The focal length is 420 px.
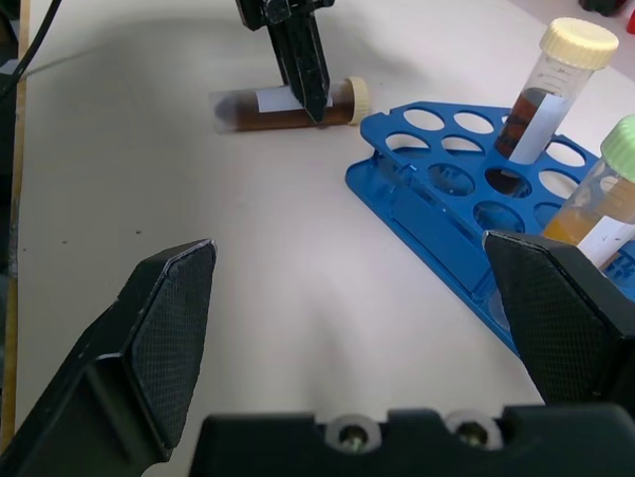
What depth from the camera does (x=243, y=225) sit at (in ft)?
0.783

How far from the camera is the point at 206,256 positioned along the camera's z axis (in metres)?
0.100

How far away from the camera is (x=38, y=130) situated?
0.265m

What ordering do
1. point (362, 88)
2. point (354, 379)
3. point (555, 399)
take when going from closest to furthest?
point (555, 399), point (354, 379), point (362, 88)

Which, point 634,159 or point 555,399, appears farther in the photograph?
point 634,159

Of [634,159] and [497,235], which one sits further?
[634,159]

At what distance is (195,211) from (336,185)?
91 mm

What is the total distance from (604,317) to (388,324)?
0.151m

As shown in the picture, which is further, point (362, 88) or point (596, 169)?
point (362, 88)

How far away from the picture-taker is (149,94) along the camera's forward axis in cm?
30.5

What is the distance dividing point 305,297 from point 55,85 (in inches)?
9.63

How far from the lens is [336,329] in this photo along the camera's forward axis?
20.4 centimetres

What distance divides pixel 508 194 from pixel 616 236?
0.086m

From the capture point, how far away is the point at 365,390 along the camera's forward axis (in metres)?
0.186

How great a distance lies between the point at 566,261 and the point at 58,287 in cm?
20.8

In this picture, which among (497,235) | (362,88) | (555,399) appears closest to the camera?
(555,399)

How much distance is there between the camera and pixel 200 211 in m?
0.240

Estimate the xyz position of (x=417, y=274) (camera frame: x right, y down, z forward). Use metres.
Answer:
(0.057, 0.020, 0.236)

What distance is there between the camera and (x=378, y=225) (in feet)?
0.841

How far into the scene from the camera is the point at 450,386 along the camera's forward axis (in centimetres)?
19.4

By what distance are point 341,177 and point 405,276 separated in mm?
84

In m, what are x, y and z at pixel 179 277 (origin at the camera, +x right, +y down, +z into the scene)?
(-0.026, 0.007, 0.079)

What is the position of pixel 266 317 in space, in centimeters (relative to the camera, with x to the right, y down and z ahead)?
(-2.4, 3.8, 20.2)
